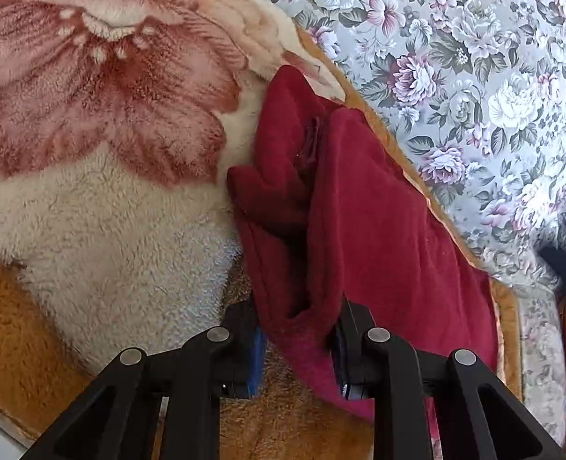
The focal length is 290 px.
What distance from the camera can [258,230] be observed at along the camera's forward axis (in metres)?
0.142

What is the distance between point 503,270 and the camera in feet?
1.630

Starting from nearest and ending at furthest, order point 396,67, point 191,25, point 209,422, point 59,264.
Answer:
1. point 209,422
2. point 59,264
3. point 191,25
4. point 396,67

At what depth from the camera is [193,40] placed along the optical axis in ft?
0.563

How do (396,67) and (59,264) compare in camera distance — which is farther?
(396,67)

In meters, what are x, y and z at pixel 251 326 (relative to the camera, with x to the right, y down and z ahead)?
(-0.011, 0.032, 0.092)

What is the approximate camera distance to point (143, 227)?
109 millimetres

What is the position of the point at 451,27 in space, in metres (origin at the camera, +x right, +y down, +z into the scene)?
(0.262, -0.313, 0.311)

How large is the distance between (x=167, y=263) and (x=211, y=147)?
0.066m

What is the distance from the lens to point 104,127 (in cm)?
10.7

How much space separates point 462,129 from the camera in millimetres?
380

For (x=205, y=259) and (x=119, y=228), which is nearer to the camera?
(x=119, y=228)

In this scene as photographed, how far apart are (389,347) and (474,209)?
0.492m

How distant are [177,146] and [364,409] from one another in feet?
0.577

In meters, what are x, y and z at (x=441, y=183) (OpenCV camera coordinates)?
(0.270, -0.077, 0.436)

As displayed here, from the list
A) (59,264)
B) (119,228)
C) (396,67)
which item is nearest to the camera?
(59,264)

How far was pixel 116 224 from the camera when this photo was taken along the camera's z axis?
0.335 feet

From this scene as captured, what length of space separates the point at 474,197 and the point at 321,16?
1.299 feet

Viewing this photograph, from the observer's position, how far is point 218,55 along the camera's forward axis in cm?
18.4

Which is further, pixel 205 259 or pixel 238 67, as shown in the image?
pixel 238 67

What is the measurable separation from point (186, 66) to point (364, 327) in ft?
0.576

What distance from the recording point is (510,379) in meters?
0.350

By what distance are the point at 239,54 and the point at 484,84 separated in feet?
1.323
